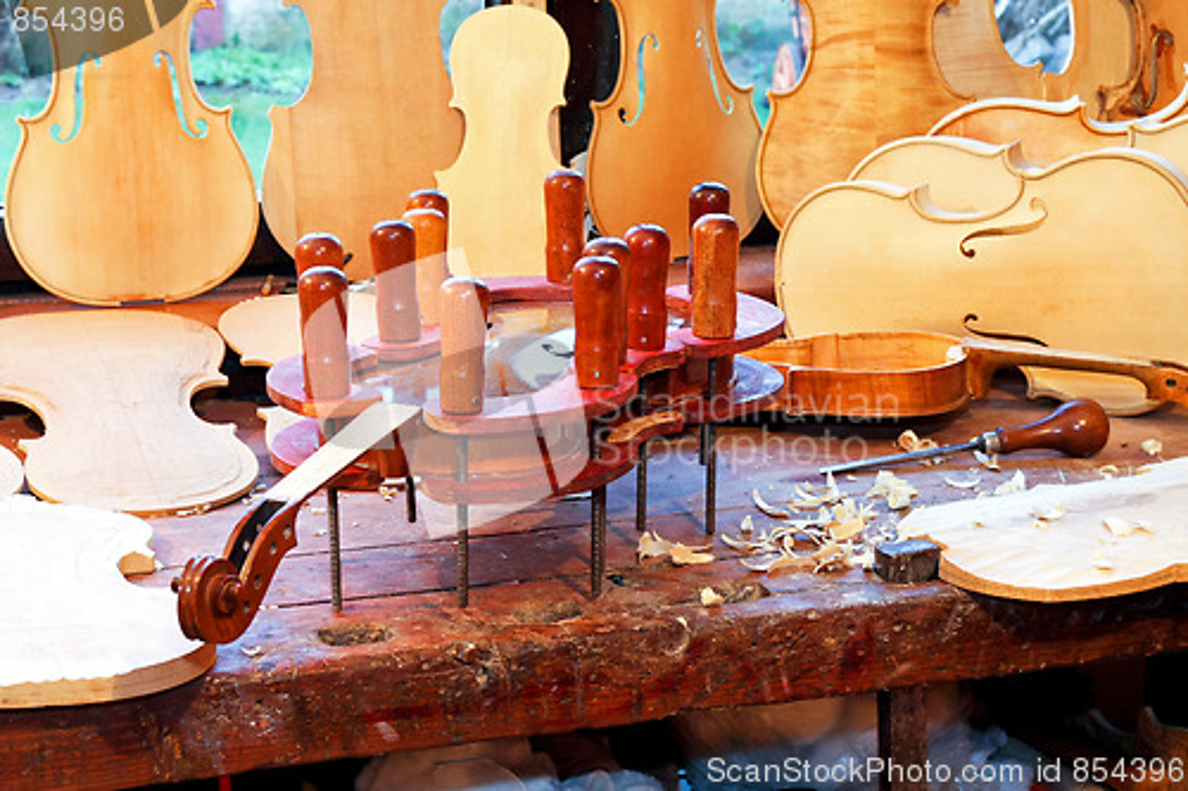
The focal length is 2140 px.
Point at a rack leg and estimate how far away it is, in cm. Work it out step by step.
Position in the image: (711, 450)
Opposite edges: (711, 359), (711, 533)
Size in the image = 533 − 359 = 174 px
Real size ≈ 11.6 cm
Distance = focal length × real size ÷ size in the image = 2140 × 11.6 ÷ 174 = 142.7 cm
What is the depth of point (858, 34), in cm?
191.4
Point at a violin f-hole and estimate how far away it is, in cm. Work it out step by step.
Position in the image: (1003, 229)
Opposite edges: (961, 250), (1046, 210)
Size in the image = √((1046 − 961)² + (250 − 210)²) = 94 px
Real size ≈ 7.7 cm
Distance = focal length × real size ÷ size in the image = 2140 × 7.7 ÷ 94 = 175.3 cm
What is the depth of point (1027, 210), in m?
1.727
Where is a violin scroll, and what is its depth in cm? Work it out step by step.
Position in the image: (236, 576)
Opposite edges: (188, 637), (302, 497)
Size in the image = √((302 − 188)² + (637 − 497)²) = 181 px
Real size ≈ 10.2 cm
Distance = focal length × real size ÷ size in the image = 2140 × 10.2 ÷ 181 = 120.6 cm
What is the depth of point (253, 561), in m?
1.213
